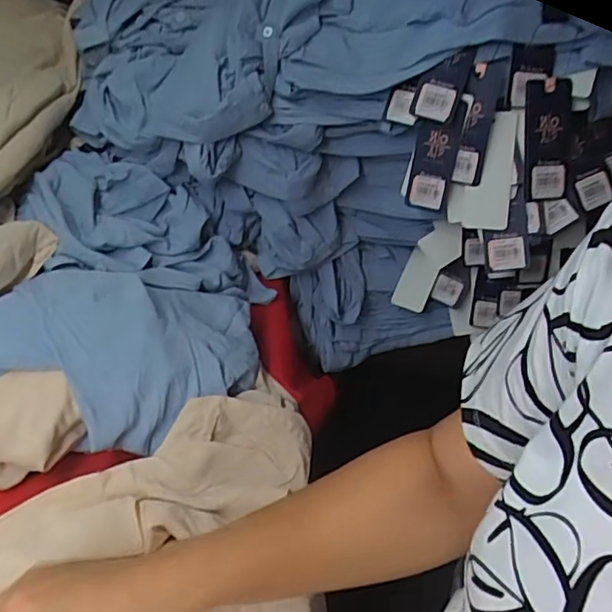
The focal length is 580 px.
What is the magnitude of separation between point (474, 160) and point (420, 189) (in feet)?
0.200

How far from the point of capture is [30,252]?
0.578 metres

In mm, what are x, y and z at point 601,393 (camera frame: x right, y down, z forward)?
(119, 35, 233)

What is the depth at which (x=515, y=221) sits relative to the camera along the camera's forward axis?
0.578 meters

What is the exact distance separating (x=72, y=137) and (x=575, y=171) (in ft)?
1.891

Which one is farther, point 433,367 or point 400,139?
point 433,367

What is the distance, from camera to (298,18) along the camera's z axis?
0.524 metres

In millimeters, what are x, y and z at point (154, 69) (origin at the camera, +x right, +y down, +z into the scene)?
(-165, -258, 630)

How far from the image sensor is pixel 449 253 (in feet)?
2.202

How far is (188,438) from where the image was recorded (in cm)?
48.7

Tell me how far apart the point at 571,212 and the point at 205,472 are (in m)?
0.432

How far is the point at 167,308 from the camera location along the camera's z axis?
55.6cm

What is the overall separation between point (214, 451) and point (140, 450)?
66mm

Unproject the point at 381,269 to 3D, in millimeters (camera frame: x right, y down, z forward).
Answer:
(97, -47, 742)

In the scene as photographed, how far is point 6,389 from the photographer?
1.522 feet

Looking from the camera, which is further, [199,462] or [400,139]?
[400,139]

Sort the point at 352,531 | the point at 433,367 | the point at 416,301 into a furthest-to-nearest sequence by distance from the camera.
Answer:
the point at 433,367, the point at 416,301, the point at 352,531

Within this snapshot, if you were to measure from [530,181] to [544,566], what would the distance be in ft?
1.371

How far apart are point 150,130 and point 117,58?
0.421ft

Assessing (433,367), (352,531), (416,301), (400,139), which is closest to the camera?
(352,531)

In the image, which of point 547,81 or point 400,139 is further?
point 400,139

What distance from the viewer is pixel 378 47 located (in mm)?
559

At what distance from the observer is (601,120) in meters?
0.579
